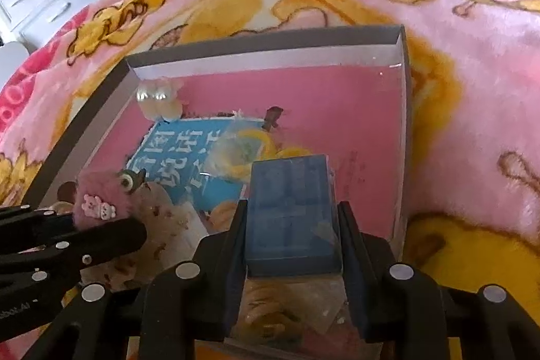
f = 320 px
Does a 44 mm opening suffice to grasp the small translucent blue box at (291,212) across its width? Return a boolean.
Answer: true
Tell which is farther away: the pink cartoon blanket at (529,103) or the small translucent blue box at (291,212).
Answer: It would be the pink cartoon blanket.
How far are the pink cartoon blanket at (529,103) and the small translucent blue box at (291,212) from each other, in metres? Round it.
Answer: 0.19 m or so.
